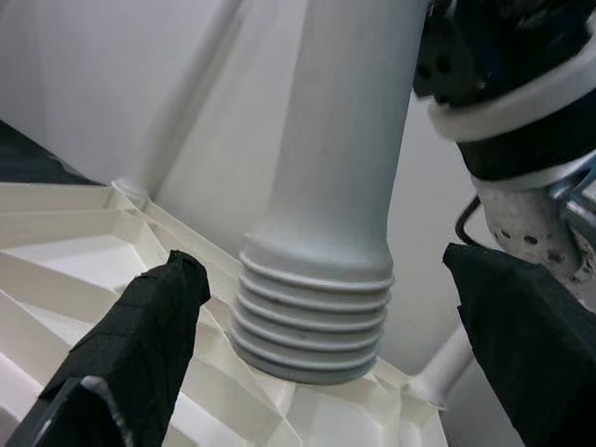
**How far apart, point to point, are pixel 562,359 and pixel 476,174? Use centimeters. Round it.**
around 12 centimeters

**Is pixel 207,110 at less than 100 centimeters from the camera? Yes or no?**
yes

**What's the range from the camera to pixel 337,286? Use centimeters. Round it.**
around 10 centimeters

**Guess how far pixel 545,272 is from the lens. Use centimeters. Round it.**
around 7 centimeters

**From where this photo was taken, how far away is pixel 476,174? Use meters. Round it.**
around 0.17 meters

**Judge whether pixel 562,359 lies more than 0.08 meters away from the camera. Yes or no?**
no

